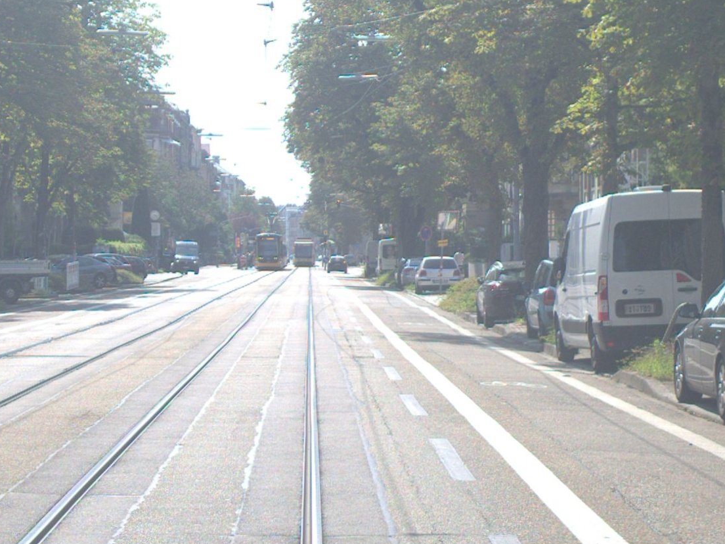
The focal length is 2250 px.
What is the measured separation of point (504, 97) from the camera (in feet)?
172

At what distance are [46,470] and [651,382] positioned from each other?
14079 mm

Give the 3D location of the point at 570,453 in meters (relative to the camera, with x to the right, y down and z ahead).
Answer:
(1.58, 1.37, 17.15)

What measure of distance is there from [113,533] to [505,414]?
9.51m

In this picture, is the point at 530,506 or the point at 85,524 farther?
the point at 530,506

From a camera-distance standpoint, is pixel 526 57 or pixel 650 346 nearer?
pixel 650 346

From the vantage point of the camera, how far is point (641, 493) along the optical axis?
14.5 metres

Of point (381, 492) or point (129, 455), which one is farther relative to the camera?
point (129, 455)

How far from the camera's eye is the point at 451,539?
11.9 meters

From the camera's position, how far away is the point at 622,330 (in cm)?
3071

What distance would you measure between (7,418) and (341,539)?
8794 millimetres

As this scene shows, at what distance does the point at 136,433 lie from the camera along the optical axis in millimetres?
18316

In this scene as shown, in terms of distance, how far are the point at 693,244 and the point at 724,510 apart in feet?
55.8

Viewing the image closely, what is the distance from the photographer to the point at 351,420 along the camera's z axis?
66.0ft

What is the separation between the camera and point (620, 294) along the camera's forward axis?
30.4 metres

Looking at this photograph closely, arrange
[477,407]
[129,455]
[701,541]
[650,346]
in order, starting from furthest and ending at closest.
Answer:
1. [650,346]
2. [477,407]
3. [129,455]
4. [701,541]

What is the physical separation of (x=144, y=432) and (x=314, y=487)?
4.50 m

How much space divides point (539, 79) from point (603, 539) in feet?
103

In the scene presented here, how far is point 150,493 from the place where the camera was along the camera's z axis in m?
14.0

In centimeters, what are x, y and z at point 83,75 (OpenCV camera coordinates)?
(-889, -621, 7133)

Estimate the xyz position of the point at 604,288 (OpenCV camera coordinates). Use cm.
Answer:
(345, 22, 3219)

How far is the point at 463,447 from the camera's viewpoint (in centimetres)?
1740

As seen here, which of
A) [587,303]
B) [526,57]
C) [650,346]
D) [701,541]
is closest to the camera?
[701,541]
